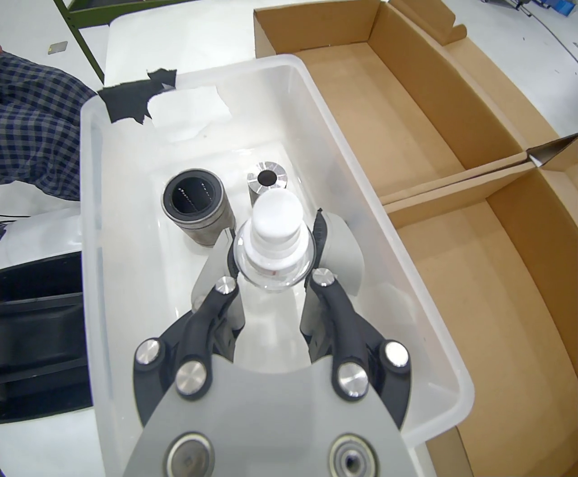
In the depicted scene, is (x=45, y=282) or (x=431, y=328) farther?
(x=45, y=282)

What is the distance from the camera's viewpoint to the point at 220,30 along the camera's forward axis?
0.36 m

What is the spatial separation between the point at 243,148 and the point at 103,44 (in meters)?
1.69

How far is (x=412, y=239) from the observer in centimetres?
23.7

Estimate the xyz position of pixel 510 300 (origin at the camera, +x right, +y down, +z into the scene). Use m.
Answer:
(0.254, 0.078, 0.215)

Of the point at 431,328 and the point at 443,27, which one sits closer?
the point at 431,328

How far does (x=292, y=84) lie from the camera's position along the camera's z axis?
0.679 ft

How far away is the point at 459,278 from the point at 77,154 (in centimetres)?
72.2

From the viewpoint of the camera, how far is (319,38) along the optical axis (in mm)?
329

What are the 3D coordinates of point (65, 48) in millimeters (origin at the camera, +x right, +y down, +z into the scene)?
(-1346, -1142, 1205)

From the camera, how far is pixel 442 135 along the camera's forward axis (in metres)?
0.29

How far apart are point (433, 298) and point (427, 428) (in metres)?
0.14

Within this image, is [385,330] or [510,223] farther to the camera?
[510,223]

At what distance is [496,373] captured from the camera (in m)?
0.19

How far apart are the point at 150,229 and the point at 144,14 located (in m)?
0.46

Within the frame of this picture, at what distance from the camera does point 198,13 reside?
383 mm

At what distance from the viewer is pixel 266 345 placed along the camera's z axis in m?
0.20
